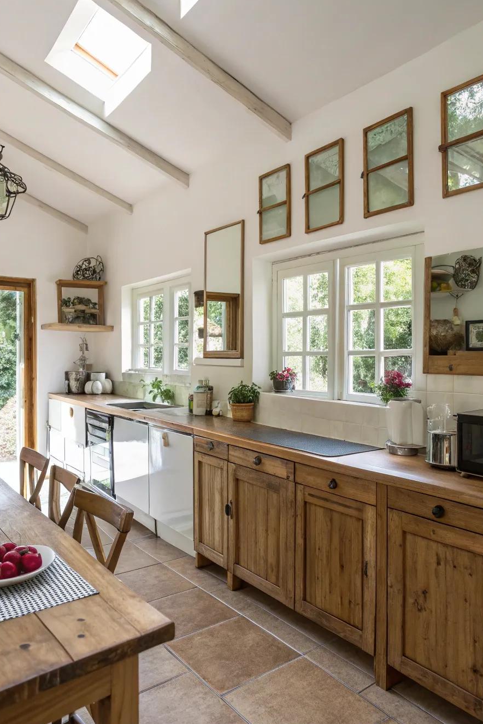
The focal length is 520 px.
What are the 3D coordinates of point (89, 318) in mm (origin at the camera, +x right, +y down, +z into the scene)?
(-1591, -457, 5451)

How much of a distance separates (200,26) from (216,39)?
102mm

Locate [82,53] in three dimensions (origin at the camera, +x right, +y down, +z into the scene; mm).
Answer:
(-1069, -2076, 3518)

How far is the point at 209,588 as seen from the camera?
2946 millimetres

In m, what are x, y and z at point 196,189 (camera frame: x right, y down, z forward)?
(-0.35, -1.34, 4.04)

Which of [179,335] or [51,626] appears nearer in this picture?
[51,626]

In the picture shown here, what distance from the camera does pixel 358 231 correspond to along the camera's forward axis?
107 inches

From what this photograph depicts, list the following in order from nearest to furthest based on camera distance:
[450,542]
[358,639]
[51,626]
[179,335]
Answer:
[51,626] < [450,542] < [358,639] < [179,335]

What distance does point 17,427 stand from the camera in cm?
539

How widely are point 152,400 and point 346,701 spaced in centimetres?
316

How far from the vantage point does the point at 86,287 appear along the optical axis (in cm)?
557

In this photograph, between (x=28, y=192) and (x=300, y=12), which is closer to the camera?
(x=300, y=12)

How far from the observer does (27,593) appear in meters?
1.28

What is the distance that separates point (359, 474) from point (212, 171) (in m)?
2.64

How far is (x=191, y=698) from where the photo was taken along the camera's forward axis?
2.01m

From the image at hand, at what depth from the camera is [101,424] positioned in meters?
4.29

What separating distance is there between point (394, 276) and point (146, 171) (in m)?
2.51

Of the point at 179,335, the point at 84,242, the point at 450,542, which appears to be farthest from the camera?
the point at 84,242

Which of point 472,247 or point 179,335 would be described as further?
point 179,335

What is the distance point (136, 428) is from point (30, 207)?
295 centimetres

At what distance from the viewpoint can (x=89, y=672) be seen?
1.03m

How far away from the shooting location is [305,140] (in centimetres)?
307

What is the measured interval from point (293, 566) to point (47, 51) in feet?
11.1
